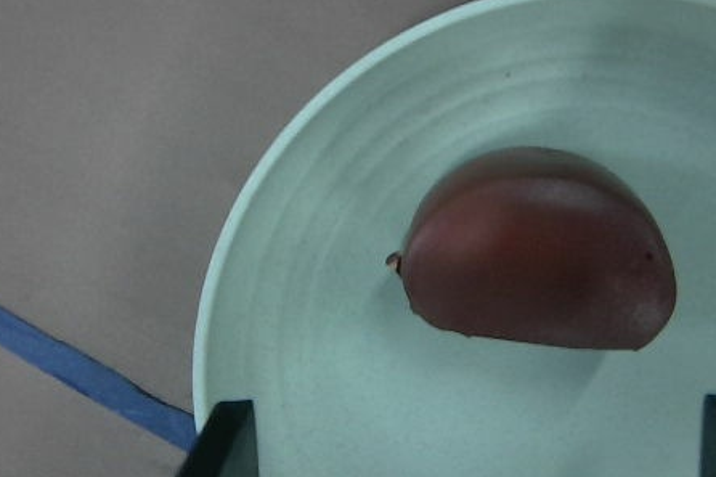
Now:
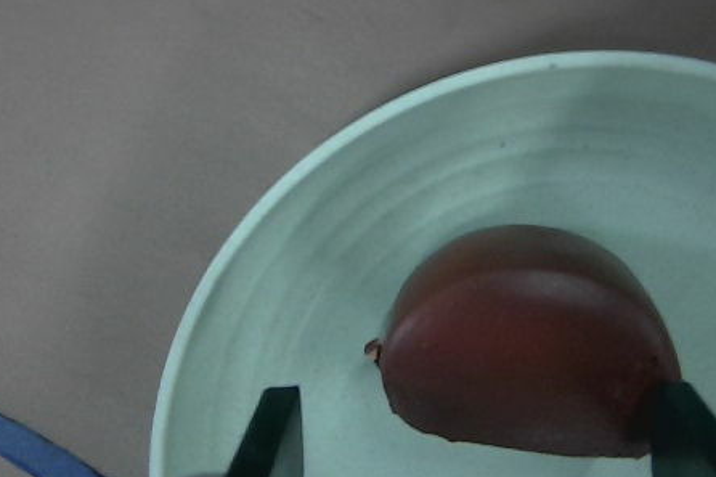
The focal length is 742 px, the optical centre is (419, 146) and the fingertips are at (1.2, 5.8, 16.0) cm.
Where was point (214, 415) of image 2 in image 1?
[249, 330]
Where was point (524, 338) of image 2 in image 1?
[531, 238]
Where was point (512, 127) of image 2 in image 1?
[517, 57]
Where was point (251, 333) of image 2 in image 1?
[281, 254]
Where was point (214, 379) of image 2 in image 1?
[248, 298]
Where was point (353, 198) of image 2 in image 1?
[372, 126]
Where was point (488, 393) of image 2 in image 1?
[500, 289]
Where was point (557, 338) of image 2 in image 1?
[561, 238]
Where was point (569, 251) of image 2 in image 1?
[569, 163]
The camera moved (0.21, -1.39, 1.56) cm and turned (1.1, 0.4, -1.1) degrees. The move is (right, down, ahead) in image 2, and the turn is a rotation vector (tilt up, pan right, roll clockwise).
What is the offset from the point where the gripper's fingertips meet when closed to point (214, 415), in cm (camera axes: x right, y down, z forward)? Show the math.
In image 1: (249, 330)
Lens distortion: small
Corrected for the turn = (249, 330) rotated by (-1.1, -0.4, 1.1) degrees = (239, 342)
Parallax in y = 342 - 415 = -73 px
Pixels from centre = 342 - 146 = 196 px
Depth = (focal length · move down - pixels from centre · move ahead) / parallax = (742 · (-1.39) - 196 · 1.56) / (-73) = (-1031.38 - 305.76) / (-73) = -1337.14 / (-73) = 18.3 cm
Right of the camera = (x - centre x) · depth / focal length = (214 - 419) · 18.3 / 742 = -5.1 cm
Down from the camera = (y - centre y) · depth / focal length = (415 - 146) · 18.3 / 742 = 6.6 cm
Offset = (right, down, depth) - fingertips = (-5.1, 6.6, 18.3) - (1.2, 5.8, 16.0) = (-6.3, 0.8, 2.3) cm
If I closed now, would that point be between the fingertips? no
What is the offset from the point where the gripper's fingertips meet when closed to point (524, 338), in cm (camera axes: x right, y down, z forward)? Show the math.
In image 1: (531, 238)
Lens distortion: small
Corrected for the turn = (531, 238) rotated by (-1.1, -0.4, 1.1) degrees = (524, 254)
Parallax in y = 254 - 338 = -84 px
Pixels from centre = 254 - 146 = 108 px
Depth = (focal length · move down - pixels from centre · move ahead) / parallax = (742 · (-1.39) - 108 · 1.56) / (-84) = (-1031.38 - 168.48) / (-84) = -1199.86 / (-84) = 14.3 cm
Right of the camera = (x - centre x) · depth / focal length = (524 - 419) · 14.3 / 742 = 2.0 cm
Down from the camera = (y - centre y) · depth / focal length = (338 - 146) · 14.3 / 742 = 3.7 cm
Offset = (right, down, depth) - fingertips = (2.0, 3.7, 14.3) - (1.2, 5.8, 16.0) = (0.8, -2.1, -1.7) cm
If I closed now, would that point be between the fingertips? no
